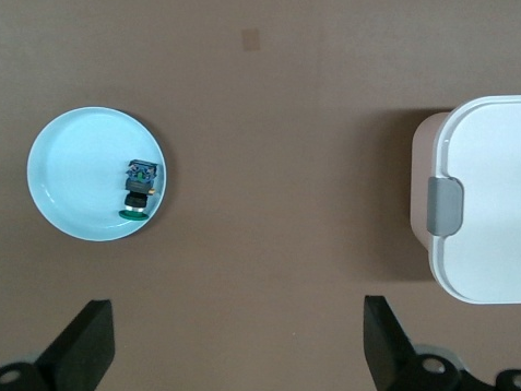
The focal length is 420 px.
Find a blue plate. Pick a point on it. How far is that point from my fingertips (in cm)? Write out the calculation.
Where the fingertips would meet: pixel (241, 304), depth ≈ 16.4 cm
Blue plate: pixel (68, 173), depth ≈ 58.2 cm
Ahead = object depth − fingertip depth = 58.2 − 16.4 = 41.8 cm
Right of the fingertips ≈ -26.6 cm
Down from the fingertips ≈ -2.3 cm
Distance = √(ahead² + right² + down²) = √(41.8² + (-26.6)² + (-2.3)²) = 49.6 cm
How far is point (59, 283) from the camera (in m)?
0.603
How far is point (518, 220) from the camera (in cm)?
46.2
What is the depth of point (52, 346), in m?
0.117
